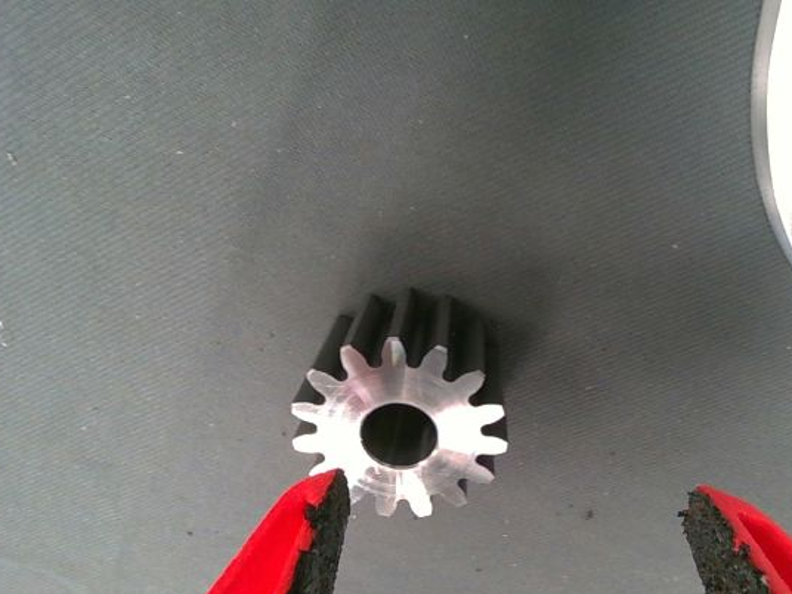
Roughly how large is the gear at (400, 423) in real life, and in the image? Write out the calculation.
True size: about 4.3 cm
Endpoints: (368, 492), (458, 302)
Size in the image = sqrt((458 - 368)^2 + (492 - 302)^2) = 210 px
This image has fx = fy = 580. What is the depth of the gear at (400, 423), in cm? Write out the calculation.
Depth = focal length * true size / size in the image = 580 * 4.3 / 210 = 11.9 cm
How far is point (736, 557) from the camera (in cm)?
8.1
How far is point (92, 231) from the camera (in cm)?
11.5
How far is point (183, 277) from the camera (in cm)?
11.9
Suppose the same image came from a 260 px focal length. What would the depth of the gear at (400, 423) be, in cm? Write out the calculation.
Depth = focal length * true size / size in the image = 260 * 4.3 / 210 = 5.3 cm
